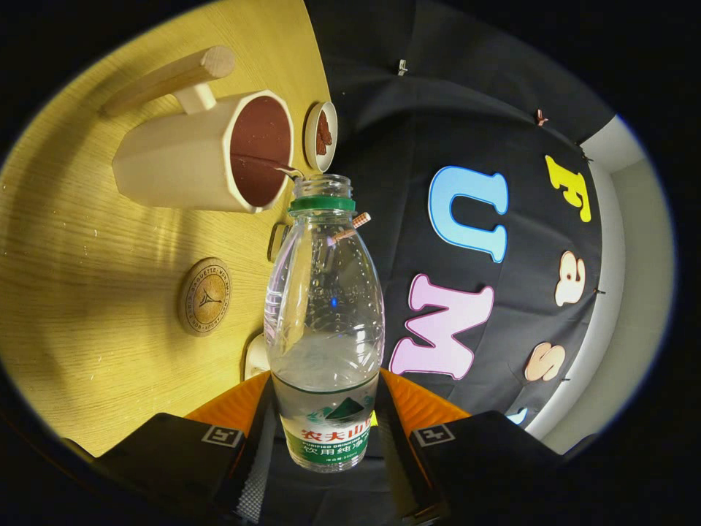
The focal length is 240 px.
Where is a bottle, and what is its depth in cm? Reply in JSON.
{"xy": [324, 304], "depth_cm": 9.7}
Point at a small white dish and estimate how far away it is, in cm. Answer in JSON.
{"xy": [314, 155], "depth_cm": 44.7}
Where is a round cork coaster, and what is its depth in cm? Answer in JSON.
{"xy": [207, 283], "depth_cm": 23.6}
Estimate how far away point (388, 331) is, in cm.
66.1
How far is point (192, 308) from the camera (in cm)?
21.3
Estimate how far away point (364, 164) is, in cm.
67.2
